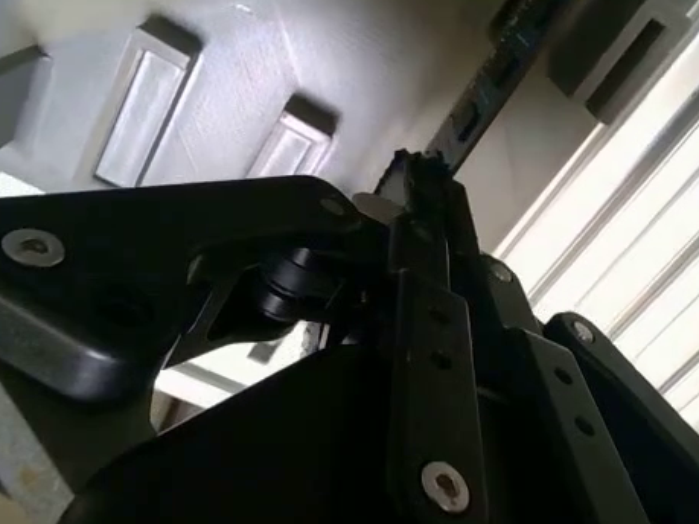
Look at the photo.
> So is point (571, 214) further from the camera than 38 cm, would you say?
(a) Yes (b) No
(b) No
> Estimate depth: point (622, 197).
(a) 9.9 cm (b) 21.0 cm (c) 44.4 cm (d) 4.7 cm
(b) 21.0 cm
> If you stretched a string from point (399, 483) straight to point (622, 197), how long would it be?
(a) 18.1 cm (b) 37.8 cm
(a) 18.1 cm
